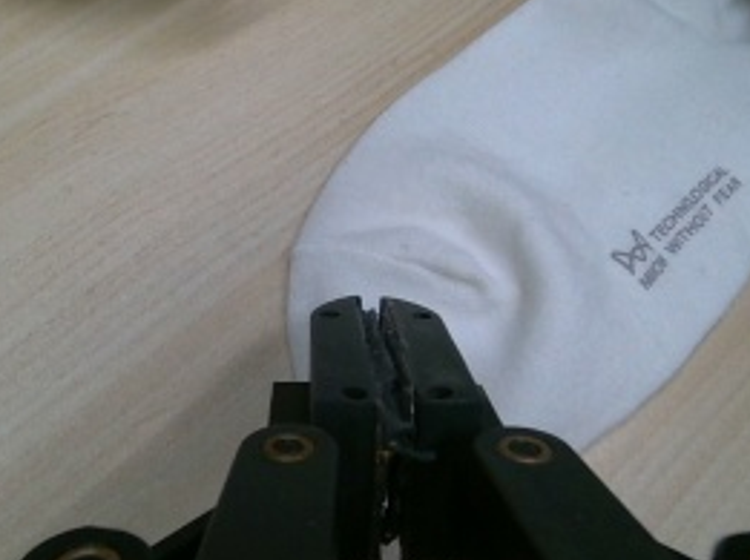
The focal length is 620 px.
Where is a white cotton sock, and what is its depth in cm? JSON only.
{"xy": [567, 193], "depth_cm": 12.7}
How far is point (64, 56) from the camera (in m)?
0.13
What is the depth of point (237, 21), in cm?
13.9
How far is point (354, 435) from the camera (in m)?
0.07
